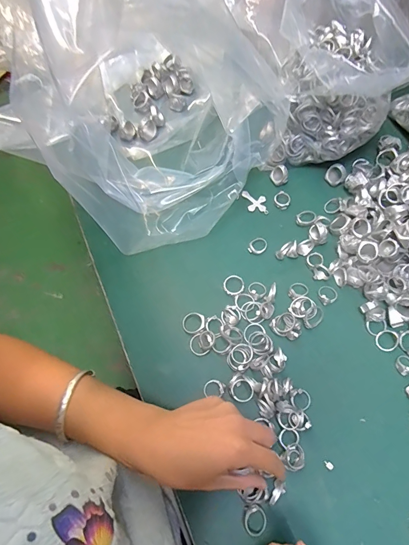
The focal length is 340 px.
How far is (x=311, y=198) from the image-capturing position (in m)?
0.464

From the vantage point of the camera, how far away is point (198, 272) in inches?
16.40

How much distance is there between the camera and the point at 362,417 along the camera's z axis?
0.347 metres

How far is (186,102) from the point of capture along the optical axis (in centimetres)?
53.2

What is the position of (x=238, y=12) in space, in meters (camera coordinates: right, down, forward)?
(0.046, -0.348, 0.472)

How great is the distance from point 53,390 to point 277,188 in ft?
1.171

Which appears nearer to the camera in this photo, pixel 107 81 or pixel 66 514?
pixel 66 514

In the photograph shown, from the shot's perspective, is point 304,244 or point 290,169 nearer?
point 304,244

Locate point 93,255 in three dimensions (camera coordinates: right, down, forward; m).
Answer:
(-0.136, -0.021, 0.430)

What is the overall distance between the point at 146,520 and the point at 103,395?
11.0 cm

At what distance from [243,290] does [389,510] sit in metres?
0.259

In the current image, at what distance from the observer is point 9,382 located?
0.990ft

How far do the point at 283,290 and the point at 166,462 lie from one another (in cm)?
22.9

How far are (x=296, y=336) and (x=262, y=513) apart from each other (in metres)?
0.174

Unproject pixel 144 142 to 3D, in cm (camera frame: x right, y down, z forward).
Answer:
(-8.6, -18.7, 50.9)

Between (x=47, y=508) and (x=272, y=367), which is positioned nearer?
(x=47, y=508)

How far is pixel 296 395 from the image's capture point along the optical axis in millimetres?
354

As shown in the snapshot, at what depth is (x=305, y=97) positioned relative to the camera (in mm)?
400

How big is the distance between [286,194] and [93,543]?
1.325 ft

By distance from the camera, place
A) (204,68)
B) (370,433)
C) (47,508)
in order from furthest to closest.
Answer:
(204,68)
(370,433)
(47,508)

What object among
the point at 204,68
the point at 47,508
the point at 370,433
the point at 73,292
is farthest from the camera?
the point at 73,292

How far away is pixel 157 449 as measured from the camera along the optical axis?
10.26 inches

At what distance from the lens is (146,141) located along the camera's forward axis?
0.508 m
